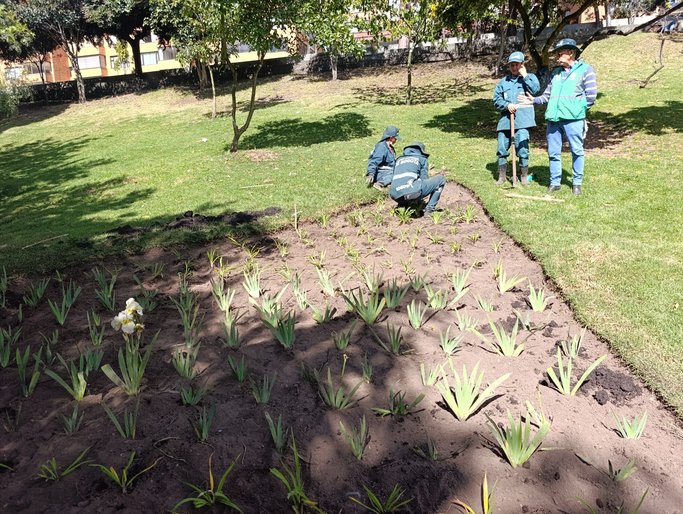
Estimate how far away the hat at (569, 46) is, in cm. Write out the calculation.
Edge pixels: (553, 49), (582, 51)
Physical span ≈ 33.3 cm
Apparent span = √((582 − 553)² + (51 − 49)²) = 29 px
Focal length ≈ 450 px
Distance from the camera = focal length × physical span ÷ apparent span = 450 × 33.3 ÷ 29 = 516.7 cm
